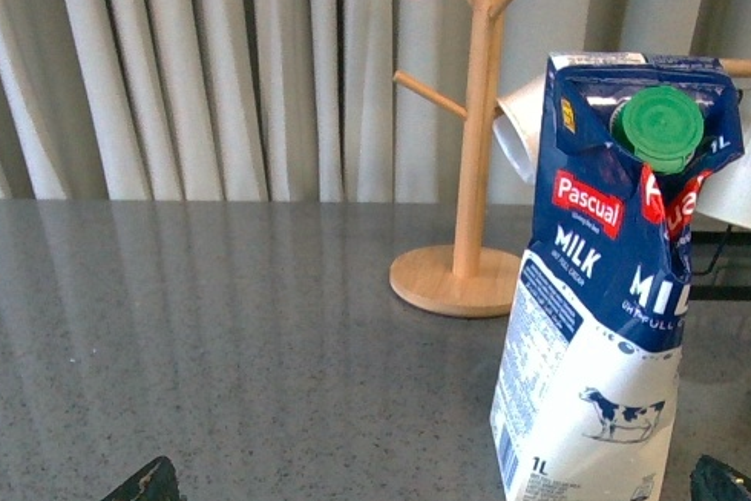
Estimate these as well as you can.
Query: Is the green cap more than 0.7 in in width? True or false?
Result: True
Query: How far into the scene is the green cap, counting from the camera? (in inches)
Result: 8.8 in
